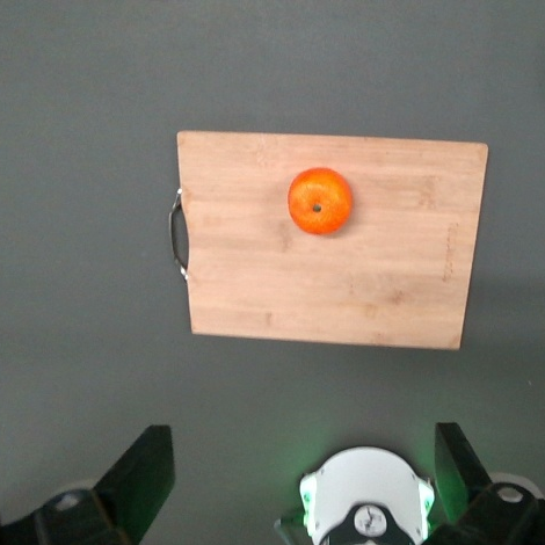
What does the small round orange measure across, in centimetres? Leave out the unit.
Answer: 6.3
